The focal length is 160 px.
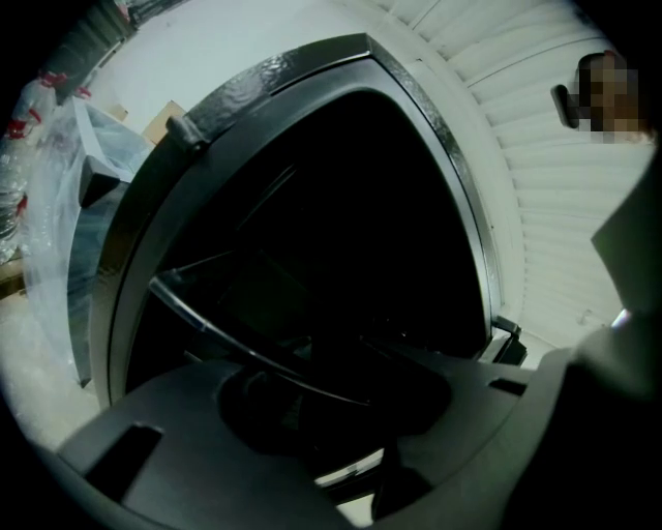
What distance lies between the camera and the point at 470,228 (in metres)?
0.09
